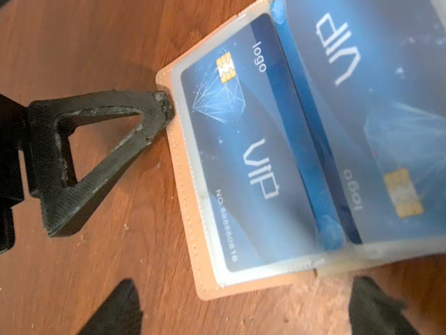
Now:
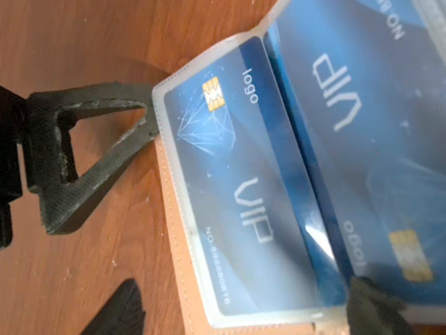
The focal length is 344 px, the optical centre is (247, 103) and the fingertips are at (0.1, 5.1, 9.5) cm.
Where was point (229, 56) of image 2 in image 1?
[241, 32]
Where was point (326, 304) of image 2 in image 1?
[326, 248]
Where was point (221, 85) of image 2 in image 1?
[233, 59]
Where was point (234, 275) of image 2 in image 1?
[241, 232]
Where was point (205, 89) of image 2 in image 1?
[218, 64]
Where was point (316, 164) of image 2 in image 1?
[318, 119]
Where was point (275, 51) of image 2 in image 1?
[281, 17]
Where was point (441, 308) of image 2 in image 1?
[430, 238]
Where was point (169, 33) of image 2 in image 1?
[181, 7]
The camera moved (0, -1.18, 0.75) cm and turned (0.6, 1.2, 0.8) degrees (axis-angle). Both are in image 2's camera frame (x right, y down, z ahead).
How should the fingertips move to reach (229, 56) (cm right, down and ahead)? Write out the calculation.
In image 1: (241, 32)
Lens distortion: small, but non-square pixels can throw off triangulation
Depth by eye ≈ 12.3 cm
Right of the camera = (x − centre x) × depth / focal length = (229 − 247) × 12.3 / 344 = -0.6 cm
Down from the camera = (y − centre y) × depth / focal length = (56 − 103) × 12.3 / 344 = -1.7 cm
Offset = (right, down, depth) − fingertips = (-0.6, -1.7, 12.3) − (0.1, 5.1, 9.5) = (-0.7, -6.8, 2.8) cm
Would the fingertips close on that exact spot? no
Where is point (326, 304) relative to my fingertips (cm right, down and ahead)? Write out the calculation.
In image 1: (326, 248)
Lens distortion: small
Corrected for the turn = (326, 248) rotated by (-0.6, -1.2, -0.8) degrees = (321, 251)
Shift in y = 251 − 304 = -53 px
Pixels from centre = 251 − 103 = 148 px
Depth = (focal length × move down − pixels from centre × move ahead) / shift = (344 × (-1.18) − 148 × 0.75) / (-53) = (-405.92 − 111) / (-53) = -516.92 / (-53) = 9.8 cm
Right of the camera ≈ 2.2 cm
Down from the camera ≈ 5.3 cm
Offset = (right, down, depth) − fingertips = (2.2, 5.3, 9.8) − (0.1, 5.1, 9.5) = (2.1, 0.2, 0.3) cm
Would the fingertips close on that exact spot? maybe
